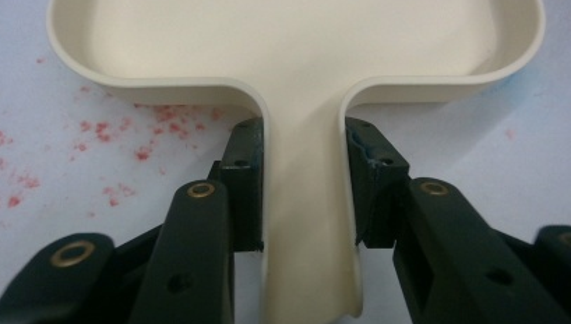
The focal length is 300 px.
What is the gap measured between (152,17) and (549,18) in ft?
0.558

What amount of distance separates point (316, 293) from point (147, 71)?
0.102 meters

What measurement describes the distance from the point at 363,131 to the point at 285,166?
0.032 metres

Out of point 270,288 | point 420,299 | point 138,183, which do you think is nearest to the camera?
point 420,299

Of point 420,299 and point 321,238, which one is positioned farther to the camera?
point 321,238

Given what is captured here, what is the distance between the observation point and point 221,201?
69mm

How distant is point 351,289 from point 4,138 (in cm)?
14.9

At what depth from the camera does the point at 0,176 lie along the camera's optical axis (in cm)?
12.2

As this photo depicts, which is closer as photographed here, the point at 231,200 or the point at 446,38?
the point at 231,200

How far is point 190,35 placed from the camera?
11.9cm

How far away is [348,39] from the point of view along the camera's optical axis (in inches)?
4.53

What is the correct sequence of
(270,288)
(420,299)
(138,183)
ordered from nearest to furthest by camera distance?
(420,299) → (270,288) → (138,183)

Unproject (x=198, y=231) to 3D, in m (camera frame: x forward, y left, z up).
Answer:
(0.060, 0.017, -0.014)

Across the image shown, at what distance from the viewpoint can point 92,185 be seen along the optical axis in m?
0.121

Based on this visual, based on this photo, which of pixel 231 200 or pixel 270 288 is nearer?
pixel 231 200

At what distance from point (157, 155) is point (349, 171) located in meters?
0.078

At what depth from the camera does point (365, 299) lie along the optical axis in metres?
0.110

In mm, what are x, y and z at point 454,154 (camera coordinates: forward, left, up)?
(123, -69, 3)

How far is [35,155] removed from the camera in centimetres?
12.3

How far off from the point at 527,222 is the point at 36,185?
195 millimetres

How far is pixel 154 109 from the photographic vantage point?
12.7 centimetres

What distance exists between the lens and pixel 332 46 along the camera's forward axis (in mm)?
115

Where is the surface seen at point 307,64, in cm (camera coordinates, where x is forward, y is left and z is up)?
(11.5, -0.8, 3.7)
